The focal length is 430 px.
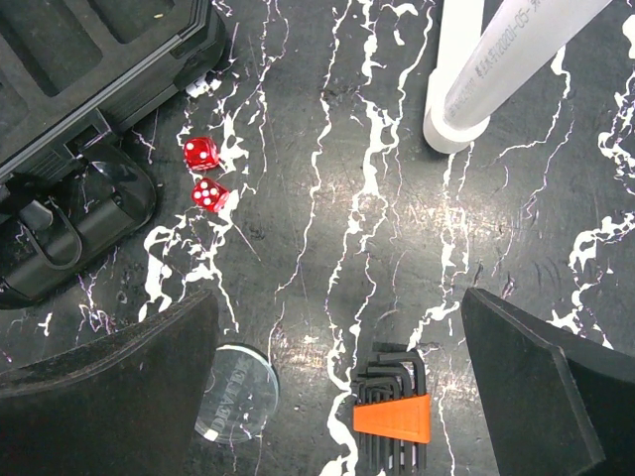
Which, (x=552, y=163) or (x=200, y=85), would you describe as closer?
(x=552, y=163)

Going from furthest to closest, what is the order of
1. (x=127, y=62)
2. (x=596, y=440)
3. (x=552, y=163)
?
(x=552, y=163), (x=127, y=62), (x=596, y=440)

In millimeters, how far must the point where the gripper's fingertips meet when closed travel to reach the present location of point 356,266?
142

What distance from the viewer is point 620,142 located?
27.4cm

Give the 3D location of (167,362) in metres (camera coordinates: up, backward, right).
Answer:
(-0.031, -0.108, -0.037)

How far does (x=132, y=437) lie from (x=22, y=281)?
249 mm

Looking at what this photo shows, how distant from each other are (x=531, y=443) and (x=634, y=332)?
9.54 inches

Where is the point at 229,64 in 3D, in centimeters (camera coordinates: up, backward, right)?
(12.0, -30.2, -6.0)

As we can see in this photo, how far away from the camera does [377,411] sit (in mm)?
276

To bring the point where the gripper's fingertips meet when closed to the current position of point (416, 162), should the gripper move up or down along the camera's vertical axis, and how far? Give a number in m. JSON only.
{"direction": "up", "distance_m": 0.072}

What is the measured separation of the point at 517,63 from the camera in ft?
0.482

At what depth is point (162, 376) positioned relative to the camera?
104 mm

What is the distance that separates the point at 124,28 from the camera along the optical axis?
0.271 meters

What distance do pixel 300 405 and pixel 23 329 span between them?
20.0 cm

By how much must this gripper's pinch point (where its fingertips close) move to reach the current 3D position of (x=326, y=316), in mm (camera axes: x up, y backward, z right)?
(-33, -142, -2)

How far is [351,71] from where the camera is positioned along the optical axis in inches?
11.56

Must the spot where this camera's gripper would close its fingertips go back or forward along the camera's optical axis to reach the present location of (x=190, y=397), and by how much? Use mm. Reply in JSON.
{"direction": "back", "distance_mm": 26}

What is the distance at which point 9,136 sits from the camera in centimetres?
25.8

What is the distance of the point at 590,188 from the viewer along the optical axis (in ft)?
0.904

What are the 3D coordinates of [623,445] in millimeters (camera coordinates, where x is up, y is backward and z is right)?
(-31, -60, 46)

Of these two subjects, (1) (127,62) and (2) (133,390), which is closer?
(2) (133,390)

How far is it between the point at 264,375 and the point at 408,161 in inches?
6.82

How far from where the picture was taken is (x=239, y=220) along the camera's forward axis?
29.8 centimetres

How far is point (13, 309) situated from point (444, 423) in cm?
29.9

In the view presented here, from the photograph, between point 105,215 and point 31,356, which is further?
point 31,356

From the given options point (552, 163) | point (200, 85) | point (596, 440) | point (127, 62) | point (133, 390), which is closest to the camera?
point (596, 440)

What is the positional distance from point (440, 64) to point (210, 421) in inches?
10.95
